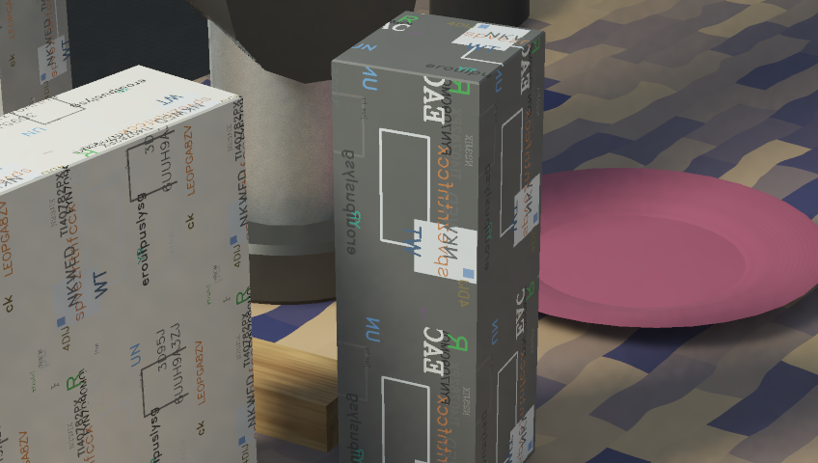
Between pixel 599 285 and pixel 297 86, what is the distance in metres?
0.196

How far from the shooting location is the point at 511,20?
1513mm

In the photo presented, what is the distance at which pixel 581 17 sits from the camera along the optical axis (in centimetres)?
154.5

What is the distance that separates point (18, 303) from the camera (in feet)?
2.552

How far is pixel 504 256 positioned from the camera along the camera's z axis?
88.4 centimetres

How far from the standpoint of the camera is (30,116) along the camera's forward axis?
827 millimetres

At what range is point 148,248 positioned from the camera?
0.826m

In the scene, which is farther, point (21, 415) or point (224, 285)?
point (224, 285)

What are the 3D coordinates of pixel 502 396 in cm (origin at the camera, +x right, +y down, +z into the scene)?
(4.1, 7.3, 91.2)

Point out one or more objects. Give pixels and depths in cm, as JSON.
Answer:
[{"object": "plate", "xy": [668, 249], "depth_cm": 116.2}]

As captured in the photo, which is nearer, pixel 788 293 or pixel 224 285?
pixel 224 285

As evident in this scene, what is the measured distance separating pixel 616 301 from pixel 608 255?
0.191ft

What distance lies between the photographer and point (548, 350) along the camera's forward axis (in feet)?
3.477

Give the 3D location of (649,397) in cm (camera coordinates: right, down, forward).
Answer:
(11.8, 8.1, 101.4)

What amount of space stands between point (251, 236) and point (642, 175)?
0.260 meters

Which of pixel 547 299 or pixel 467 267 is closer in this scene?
pixel 467 267

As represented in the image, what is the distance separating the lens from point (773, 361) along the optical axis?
3.440 ft
